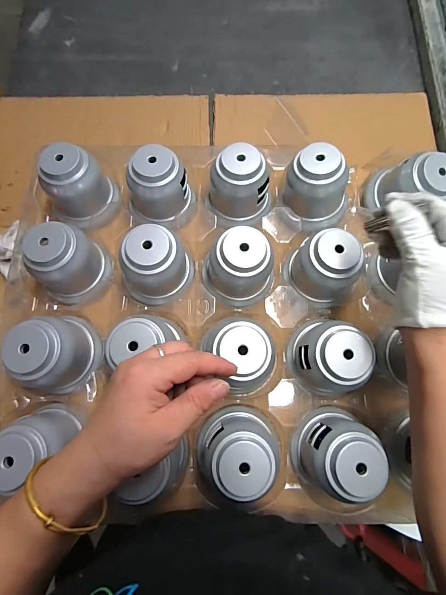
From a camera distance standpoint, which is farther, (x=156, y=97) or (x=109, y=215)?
(x=156, y=97)

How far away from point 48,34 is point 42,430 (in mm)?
788

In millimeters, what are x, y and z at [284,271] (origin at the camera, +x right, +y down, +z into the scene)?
(80, -34, 421)

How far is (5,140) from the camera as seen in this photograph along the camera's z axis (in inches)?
23.12

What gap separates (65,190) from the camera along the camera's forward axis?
0.400m

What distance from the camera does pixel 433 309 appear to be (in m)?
0.242

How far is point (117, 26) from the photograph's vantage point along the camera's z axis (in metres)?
0.677

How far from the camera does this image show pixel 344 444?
1.000ft

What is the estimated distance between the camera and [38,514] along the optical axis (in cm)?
20.9

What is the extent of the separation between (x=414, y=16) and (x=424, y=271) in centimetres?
79.4

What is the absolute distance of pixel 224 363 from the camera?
24.7 centimetres

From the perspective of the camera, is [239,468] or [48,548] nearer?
[48,548]

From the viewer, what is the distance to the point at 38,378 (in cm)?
32.3

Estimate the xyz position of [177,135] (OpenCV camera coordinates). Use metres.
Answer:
(-0.085, -0.303, 0.608)

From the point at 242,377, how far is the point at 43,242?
252 mm

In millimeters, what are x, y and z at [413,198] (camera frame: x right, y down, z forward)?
(149, -78, 255)

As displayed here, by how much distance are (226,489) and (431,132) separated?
700 mm

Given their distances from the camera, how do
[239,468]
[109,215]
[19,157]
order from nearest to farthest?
[239,468]
[109,215]
[19,157]

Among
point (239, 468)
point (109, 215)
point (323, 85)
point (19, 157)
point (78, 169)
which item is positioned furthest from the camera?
point (323, 85)

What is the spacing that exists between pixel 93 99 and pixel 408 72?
63.4 cm

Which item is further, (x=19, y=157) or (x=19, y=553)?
(x=19, y=157)

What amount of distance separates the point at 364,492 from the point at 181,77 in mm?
745

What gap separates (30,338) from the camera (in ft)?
1.054
